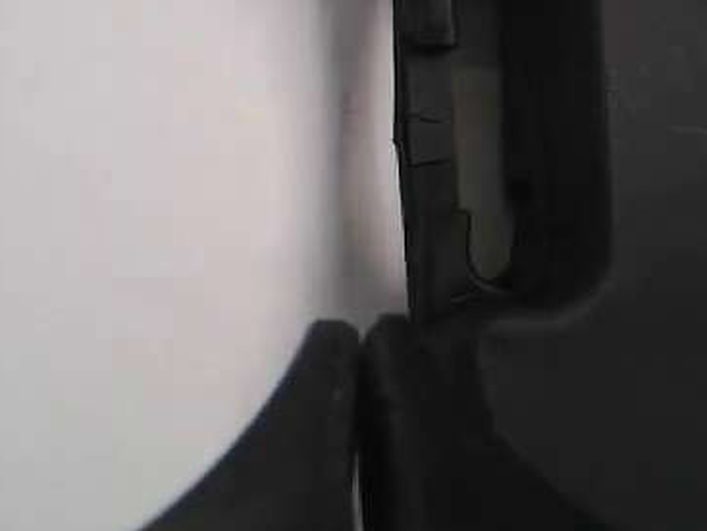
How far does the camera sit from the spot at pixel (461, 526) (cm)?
7.3 cm.
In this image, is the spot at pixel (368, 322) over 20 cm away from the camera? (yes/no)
Yes.
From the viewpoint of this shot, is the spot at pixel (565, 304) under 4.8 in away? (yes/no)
No.
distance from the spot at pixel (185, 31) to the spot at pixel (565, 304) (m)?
0.139 m.
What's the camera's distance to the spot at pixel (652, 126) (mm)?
261 mm.
